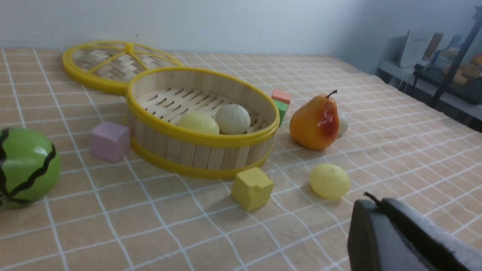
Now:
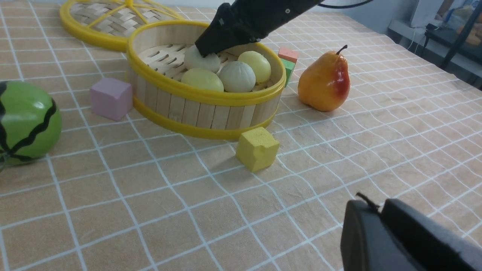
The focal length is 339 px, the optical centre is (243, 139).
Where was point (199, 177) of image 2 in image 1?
[194, 218]
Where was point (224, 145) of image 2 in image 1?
[220, 184]
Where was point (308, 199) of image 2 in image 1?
[303, 239]
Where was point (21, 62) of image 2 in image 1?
[23, 106]
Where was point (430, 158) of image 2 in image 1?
[423, 195]
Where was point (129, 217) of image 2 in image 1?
[124, 260]
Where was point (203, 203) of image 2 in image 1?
[198, 244]
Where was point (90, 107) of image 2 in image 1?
[88, 150]
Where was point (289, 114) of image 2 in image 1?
[283, 153]
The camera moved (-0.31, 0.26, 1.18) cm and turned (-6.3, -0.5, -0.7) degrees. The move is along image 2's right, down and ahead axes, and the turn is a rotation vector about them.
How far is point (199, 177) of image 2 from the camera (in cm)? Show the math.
In image 1: (194, 218)
Lens distortion: small
Corrected for the turn = (194, 218) rotated by (6.3, 0.5, 0.7) degrees = (197, 179)
Parallax in x = 197 - 199 = -2 px, too small to triangulate
Estimated depth ≈ 36.9 cm
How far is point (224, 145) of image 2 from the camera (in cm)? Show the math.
In image 1: (220, 184)
Lens distortion: small
Corrected for the turn = (220, 184) rotated by (6.3, 0.5, 0.7) degrees = (223, 146)
Parallax in x = 223 - 224 = -1 px, too small to triangulate
Estimated depth ≈ 42.6 cm
